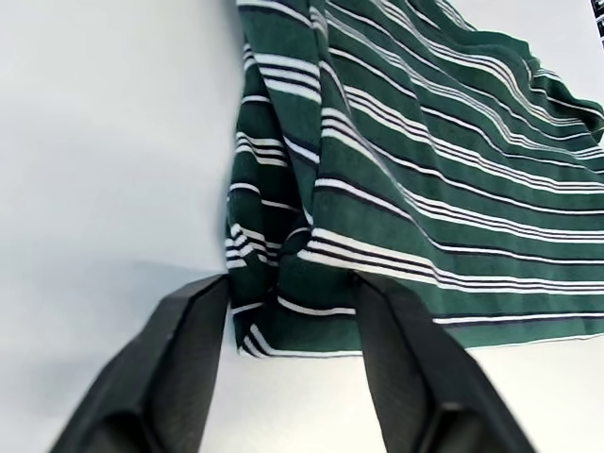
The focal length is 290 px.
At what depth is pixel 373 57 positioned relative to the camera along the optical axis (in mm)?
152

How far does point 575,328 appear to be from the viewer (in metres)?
0.203

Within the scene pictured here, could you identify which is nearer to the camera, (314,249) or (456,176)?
(314,249)

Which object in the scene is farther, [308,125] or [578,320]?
[578,320]

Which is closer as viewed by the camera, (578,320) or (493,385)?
(493,385)

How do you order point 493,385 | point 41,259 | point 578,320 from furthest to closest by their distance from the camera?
point 578,320, point 41,259, point 493,385

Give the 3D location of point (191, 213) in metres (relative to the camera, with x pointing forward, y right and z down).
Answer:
(0.110, -0.042, -0.012)

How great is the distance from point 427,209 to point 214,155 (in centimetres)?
11.6

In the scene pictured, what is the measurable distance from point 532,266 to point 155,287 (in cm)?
23.1

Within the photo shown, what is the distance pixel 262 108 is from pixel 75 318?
9.9cm

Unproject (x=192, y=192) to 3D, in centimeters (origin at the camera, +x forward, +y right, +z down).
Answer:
(11.2, -4.2, -2.0)

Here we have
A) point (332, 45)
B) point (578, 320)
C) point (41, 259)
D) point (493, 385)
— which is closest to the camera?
point (493, 385)

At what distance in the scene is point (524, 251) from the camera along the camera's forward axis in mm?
195

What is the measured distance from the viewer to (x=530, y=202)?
20.9cm

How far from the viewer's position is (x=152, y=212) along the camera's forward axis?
10.5 cm

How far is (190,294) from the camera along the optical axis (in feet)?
0.245

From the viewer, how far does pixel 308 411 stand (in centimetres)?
11.7

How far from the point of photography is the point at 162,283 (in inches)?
4.04

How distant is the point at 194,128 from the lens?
0.379 ft

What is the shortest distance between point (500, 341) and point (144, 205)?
203 millimetres

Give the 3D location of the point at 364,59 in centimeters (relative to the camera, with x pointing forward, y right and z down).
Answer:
(14.9, 3.3, -9.5)

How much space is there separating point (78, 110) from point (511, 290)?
0.237 meters

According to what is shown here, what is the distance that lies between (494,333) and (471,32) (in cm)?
21.0
